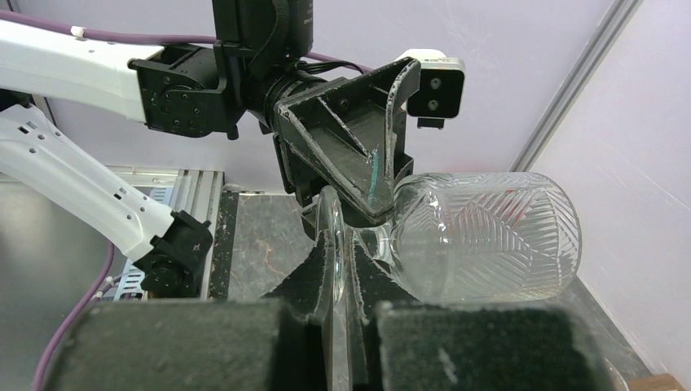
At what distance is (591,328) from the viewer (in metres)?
0.64

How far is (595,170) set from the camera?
2.339ft

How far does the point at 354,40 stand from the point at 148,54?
1.396ft

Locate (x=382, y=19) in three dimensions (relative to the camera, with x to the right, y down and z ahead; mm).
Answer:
(68, -310, 613)

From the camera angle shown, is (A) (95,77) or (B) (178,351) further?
(A) (95,77)

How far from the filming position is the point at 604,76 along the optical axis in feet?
2.29

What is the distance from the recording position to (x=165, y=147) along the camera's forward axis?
0.71 metres

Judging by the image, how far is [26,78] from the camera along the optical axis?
0.935 ft

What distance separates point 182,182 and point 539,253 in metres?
0.70

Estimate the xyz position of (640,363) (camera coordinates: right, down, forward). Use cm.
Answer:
(51.0, 28.8, 60.1)

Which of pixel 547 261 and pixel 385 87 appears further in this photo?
pixel 385 87

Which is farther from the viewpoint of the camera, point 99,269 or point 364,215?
point 99,269

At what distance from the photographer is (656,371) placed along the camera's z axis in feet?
1.94

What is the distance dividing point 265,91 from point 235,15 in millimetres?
54

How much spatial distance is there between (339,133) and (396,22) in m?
0.52

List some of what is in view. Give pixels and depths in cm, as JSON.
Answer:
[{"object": "bowl", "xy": [485, 236], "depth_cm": 15.2}]

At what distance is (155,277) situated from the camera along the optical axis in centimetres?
42.6

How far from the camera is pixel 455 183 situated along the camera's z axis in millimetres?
162
